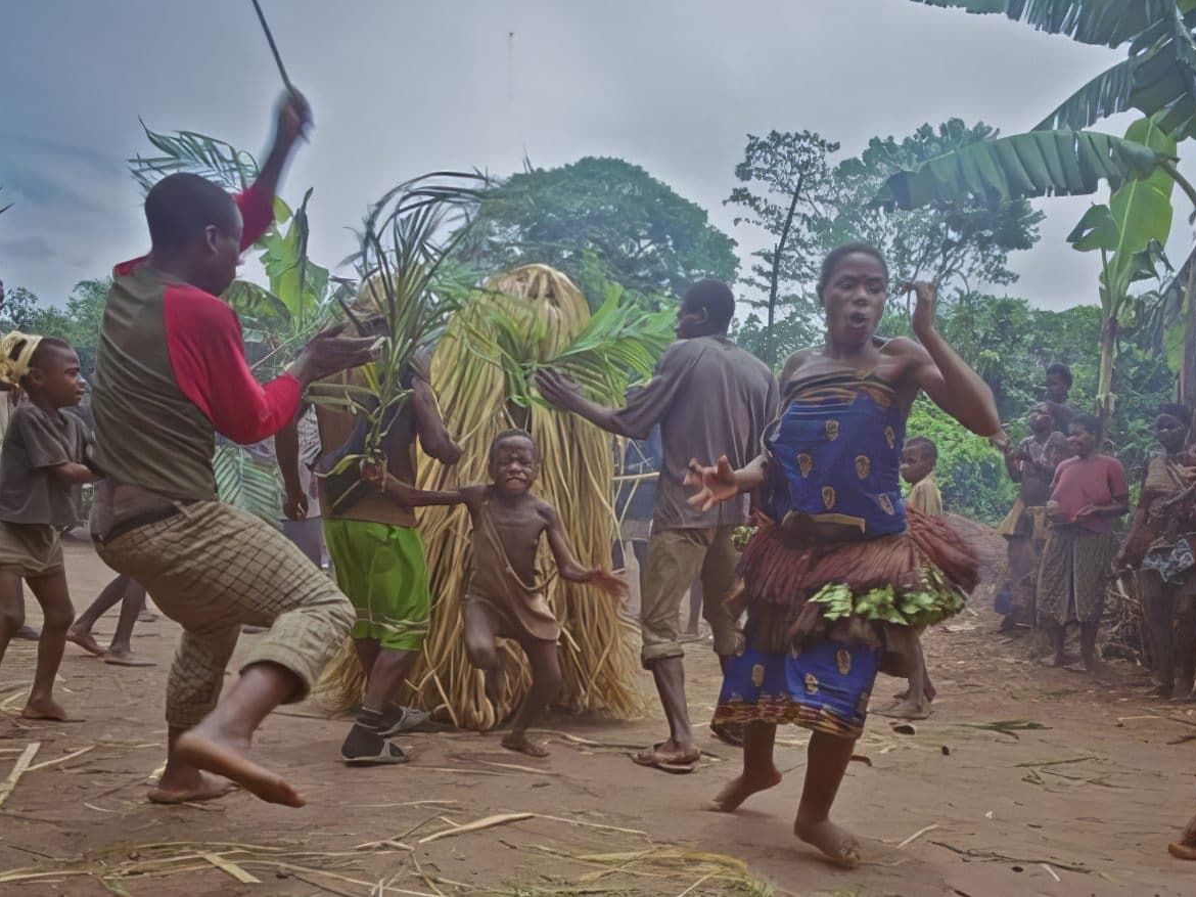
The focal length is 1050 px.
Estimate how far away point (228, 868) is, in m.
2.303
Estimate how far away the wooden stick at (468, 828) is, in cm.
273.2
